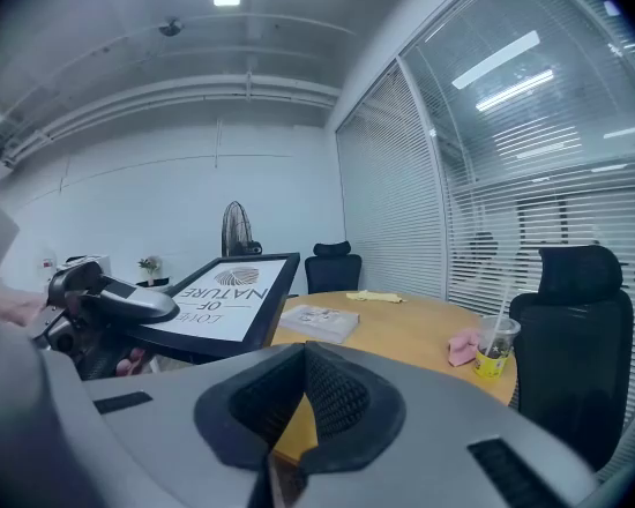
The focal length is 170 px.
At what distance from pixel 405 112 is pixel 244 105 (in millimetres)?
1966

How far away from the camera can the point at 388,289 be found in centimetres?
124.6

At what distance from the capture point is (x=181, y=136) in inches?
58.80

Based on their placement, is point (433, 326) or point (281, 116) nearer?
point (433, 326)

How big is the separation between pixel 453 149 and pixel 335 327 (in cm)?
102.6

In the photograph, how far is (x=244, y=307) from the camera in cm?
15.4

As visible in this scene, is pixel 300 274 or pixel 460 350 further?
pixel 300 274

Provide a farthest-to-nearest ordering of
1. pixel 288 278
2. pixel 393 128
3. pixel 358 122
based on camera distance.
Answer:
pixel 358 122
pixel 393 128
pixel 288 278

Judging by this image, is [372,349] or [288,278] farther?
[372,349]

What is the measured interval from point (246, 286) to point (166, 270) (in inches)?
78.48

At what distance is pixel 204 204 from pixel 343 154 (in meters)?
1.579

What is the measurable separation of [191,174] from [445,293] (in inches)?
96.51

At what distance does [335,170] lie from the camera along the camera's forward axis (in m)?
1.886

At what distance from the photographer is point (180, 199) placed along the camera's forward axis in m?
1.529

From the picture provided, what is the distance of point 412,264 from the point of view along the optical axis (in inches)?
40.58

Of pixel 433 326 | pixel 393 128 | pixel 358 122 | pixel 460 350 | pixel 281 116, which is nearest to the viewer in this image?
pixel 460 350

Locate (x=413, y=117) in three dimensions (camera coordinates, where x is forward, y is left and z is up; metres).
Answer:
(0.860, -0.614, 0.854)

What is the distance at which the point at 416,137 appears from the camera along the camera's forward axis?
0.886 meters

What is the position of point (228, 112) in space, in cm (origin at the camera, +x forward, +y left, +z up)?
(165.9, 108.7, 176.8)

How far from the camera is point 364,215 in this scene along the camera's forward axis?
1.492 m

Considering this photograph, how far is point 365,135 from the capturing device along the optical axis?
1342 millimetres

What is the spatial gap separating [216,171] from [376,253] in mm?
1849

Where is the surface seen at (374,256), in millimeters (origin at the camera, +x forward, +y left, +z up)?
(1395, -466, -23)
